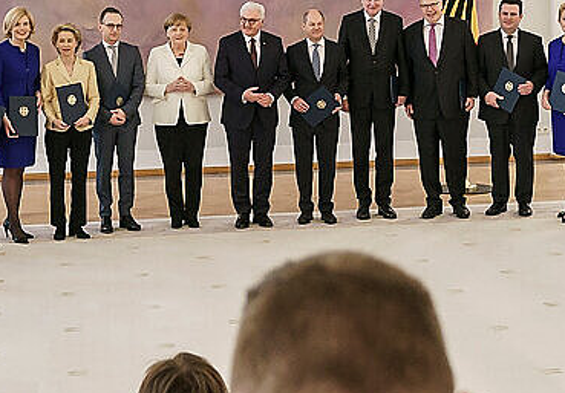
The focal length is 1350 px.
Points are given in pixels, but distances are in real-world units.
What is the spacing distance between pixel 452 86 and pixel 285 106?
3.47m

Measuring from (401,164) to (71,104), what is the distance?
16.3 ft

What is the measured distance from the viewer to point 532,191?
10.4m

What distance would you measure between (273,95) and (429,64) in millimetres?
1210

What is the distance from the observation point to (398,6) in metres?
13.5

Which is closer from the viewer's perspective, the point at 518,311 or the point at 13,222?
the point at 518,311

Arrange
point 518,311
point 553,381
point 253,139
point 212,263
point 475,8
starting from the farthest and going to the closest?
point 475,8 > point 253,139 > point 212,263 > point 518,311 > point 553,381

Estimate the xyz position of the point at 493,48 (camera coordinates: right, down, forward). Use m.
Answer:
(1.59, -1.12, 10.23)

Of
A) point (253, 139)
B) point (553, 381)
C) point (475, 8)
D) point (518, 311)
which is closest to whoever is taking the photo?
point (553, 381)

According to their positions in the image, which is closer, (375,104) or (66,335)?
(66,335)

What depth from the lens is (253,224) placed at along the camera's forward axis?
10.2 m

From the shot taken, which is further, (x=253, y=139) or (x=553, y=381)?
(x=253, y=139)

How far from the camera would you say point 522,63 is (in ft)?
33.5

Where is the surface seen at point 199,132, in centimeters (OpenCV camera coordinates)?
(-62, -48, 1007)

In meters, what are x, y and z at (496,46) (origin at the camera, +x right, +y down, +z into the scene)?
(1.62, -1.13, 10.23)

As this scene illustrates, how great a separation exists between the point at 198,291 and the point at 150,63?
282 centimetres

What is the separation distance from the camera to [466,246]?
9106 millimetres

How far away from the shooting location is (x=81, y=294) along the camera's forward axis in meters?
7.77

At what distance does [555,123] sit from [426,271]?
2.34 meters

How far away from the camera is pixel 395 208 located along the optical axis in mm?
10898

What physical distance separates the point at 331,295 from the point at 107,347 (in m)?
5.80

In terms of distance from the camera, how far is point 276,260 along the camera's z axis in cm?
889

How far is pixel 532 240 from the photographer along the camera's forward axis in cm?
927
